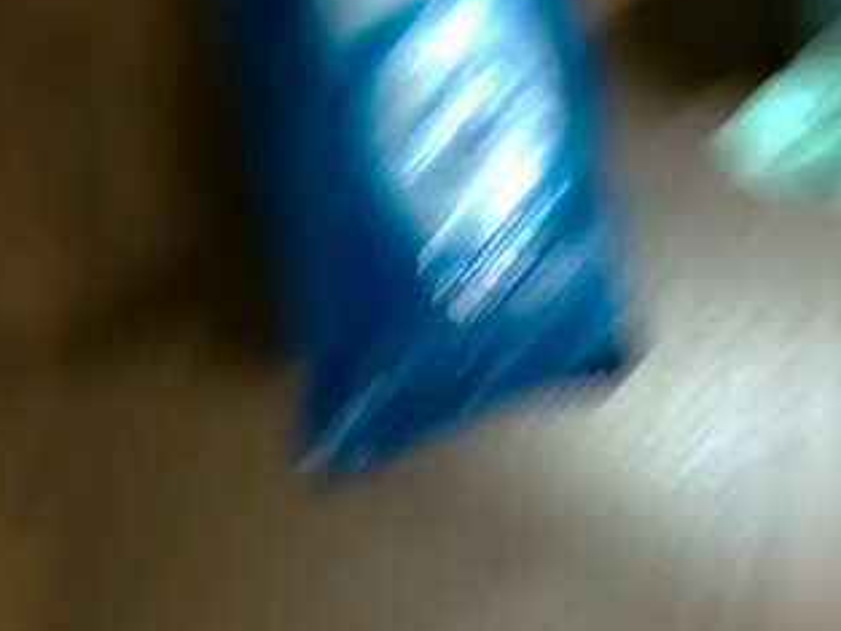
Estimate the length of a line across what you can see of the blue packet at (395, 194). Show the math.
Real size ≈ 5.8 cm
Edges: (255, 222), (600, 154)
Size in the image = √((600 - 255)² + (222 - 154)²) = 352 px
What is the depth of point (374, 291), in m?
0.126
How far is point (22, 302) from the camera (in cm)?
14.5
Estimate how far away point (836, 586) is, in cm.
20.7
